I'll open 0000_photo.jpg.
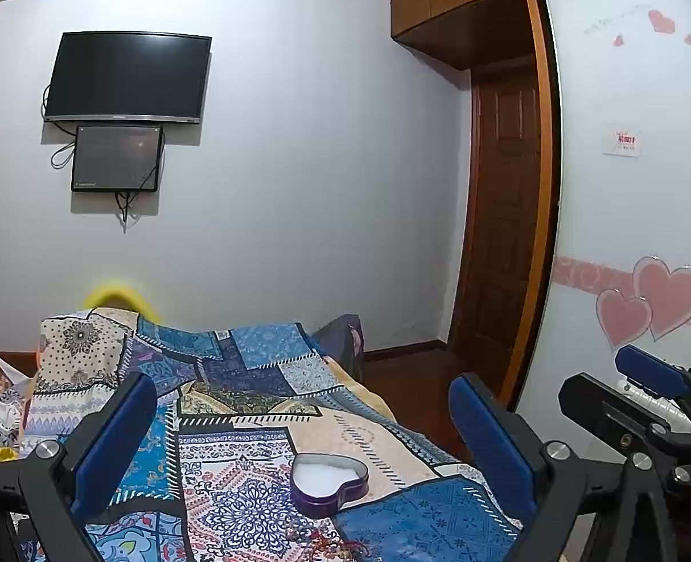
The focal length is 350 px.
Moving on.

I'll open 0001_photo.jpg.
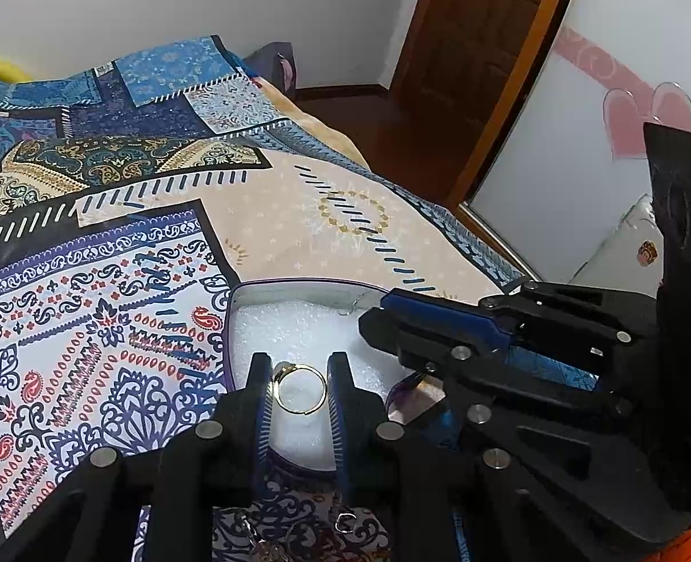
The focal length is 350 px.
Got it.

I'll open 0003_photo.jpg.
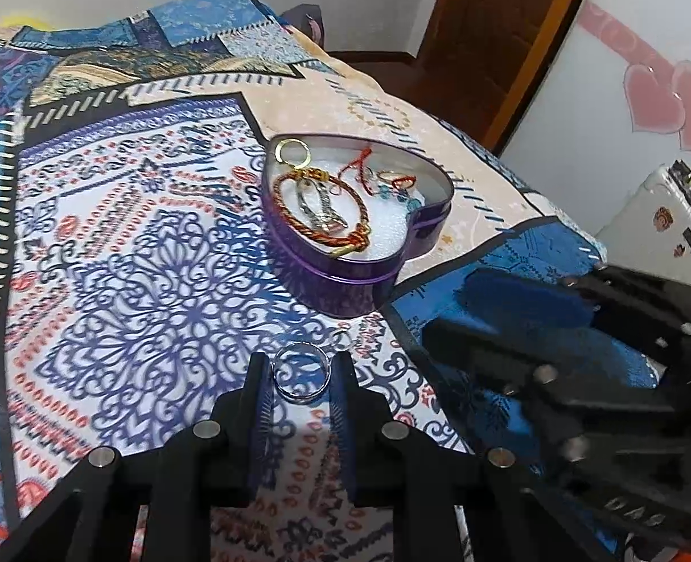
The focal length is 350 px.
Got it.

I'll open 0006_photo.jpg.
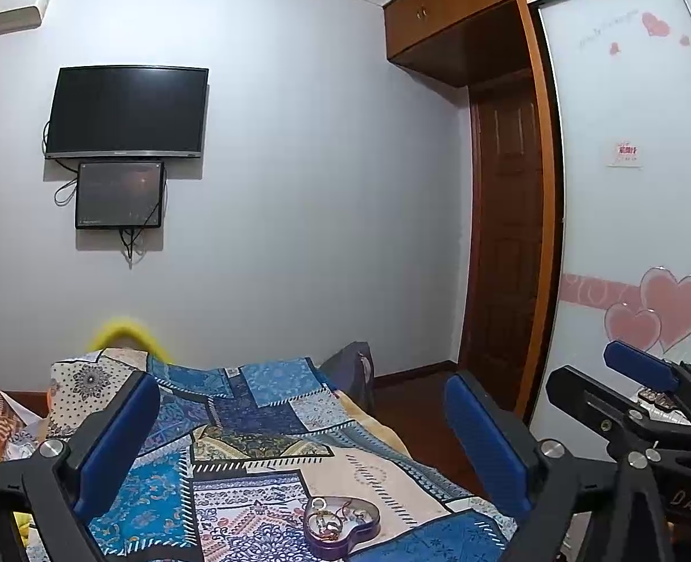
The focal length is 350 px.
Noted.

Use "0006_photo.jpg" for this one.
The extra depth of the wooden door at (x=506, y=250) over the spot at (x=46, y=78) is 1.04 m.
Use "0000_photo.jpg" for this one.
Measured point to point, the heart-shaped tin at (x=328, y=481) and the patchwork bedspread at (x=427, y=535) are 0.14 m apart.
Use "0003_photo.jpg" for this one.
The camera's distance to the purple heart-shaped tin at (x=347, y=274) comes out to 0.13 m.
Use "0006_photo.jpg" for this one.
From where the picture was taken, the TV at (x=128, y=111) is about 1.15 m away.
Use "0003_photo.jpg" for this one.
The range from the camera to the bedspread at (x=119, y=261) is 0.14 m.
